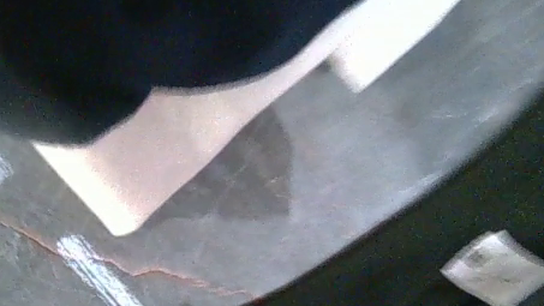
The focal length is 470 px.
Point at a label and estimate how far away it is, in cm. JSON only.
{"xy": [495, 270], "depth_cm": 13.7}
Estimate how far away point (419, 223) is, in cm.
13.6
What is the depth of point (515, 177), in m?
0.131
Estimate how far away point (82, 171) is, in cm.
10.4
